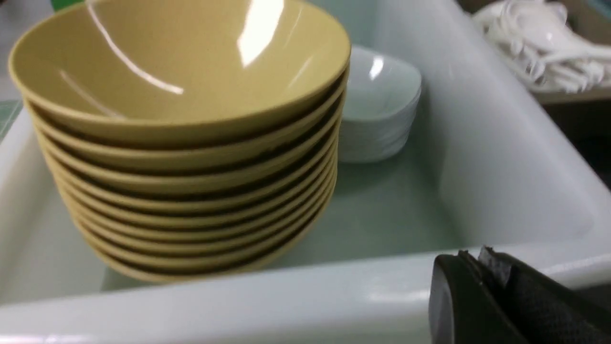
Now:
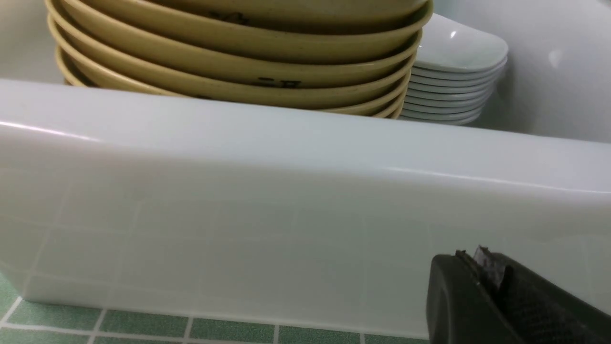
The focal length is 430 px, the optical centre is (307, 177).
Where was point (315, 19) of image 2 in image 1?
[253, 181]
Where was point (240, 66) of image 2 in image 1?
[209, 220]
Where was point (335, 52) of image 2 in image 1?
[272, 192]
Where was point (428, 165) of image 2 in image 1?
[334, 297]
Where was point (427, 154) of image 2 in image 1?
[334, 287]
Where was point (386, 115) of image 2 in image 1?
[321, 203]
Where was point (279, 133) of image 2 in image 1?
[244, 294]
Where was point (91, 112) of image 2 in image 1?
[129, 308]
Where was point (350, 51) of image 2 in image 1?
[282, 187]
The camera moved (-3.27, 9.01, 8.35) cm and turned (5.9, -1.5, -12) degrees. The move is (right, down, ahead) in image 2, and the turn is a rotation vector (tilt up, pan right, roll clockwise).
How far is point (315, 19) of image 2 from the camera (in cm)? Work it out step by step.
In image 1: (253, 181)
Lens distortion: small
Without the rotation = (253, 181) rotated by (-5.9, 1.5, 12) degrees = (260, 215)
Disparity in y = 215 - 19 = 196 px
Pixels from centre = 215 - 177 = 38 px
Depth = (focal length × move down - pixels from centre × move ahead) / disparity = (430 × 9.01 - 38 × 8.35) / 196 = (3874.3 - 317.3) / 196 = 3557 / 196 = 18.1 cm
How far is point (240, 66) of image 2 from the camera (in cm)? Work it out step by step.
In image 1: (209, 220)
Lens distortion: small
Without the rotation = (209, 220) rotated by (-5.9, 1.5, 12) degrees = (208, 244)
Disparity in y = 244 - 66 = 178 px
Pixels from centre = 244 - 177 = 67 px
Depth = (focal length × move down - pixels from centre × move ahead) / disparity = (430 × 9.01 - 67 × 8.35) / 178 = (3874.3 - 559.45) / 178 = 3314.85 / 178 = 18.6 cm
